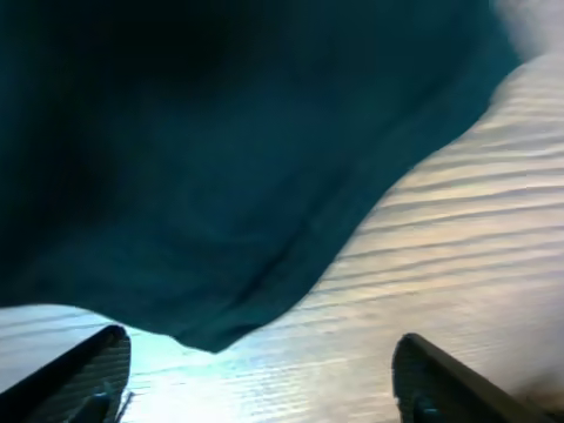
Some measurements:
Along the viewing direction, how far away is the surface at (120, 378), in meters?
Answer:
approximately 0.092 meters
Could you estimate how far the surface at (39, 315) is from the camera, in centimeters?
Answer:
approximately 13.0 centimeters
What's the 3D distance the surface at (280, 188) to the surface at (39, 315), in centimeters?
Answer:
approximately 9.6 centimeters
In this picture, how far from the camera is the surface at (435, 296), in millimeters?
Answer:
approximately 183 millimeters
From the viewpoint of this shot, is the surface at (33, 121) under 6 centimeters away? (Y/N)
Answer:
N
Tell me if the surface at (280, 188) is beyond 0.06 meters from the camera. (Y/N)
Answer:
Y
